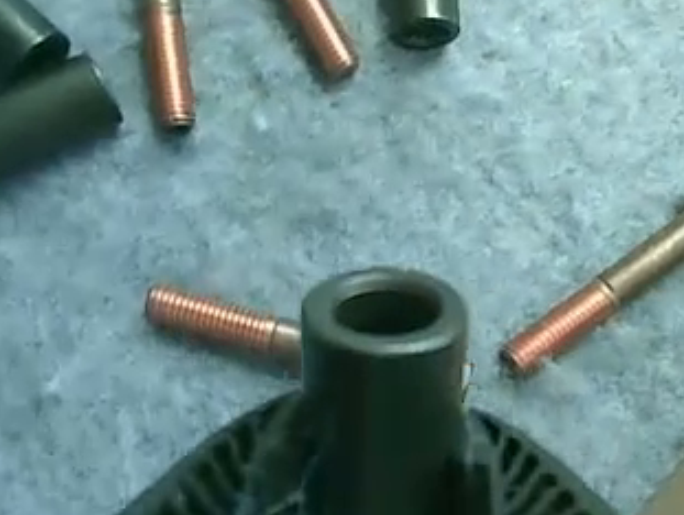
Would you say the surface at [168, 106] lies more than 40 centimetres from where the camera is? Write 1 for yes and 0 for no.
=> 0
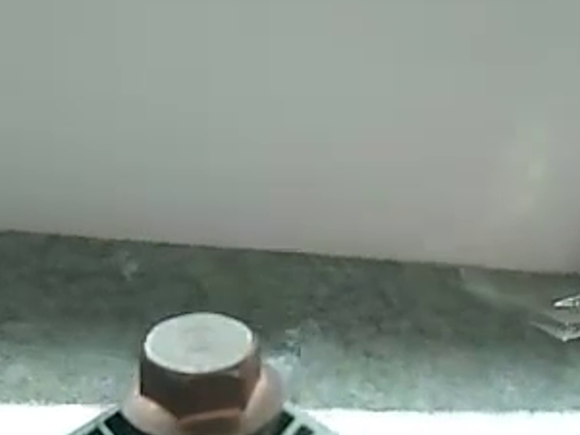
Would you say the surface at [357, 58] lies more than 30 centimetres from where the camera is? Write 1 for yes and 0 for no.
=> 1
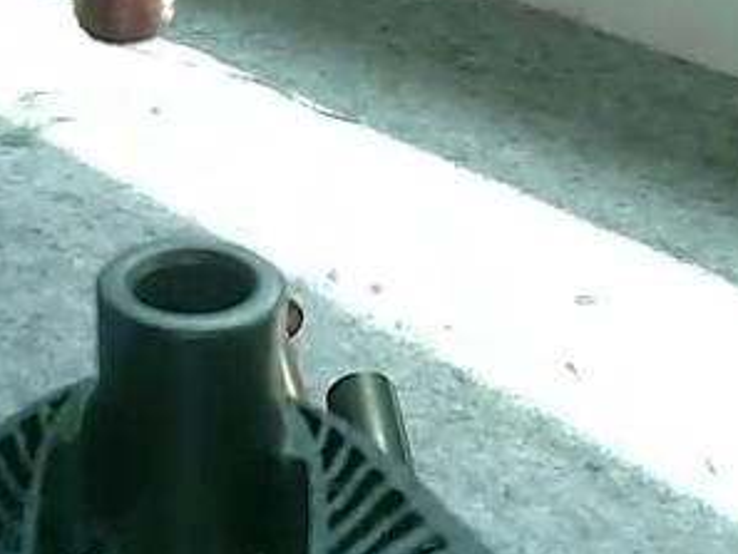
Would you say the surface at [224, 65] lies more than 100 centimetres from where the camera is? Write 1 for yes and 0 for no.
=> 0
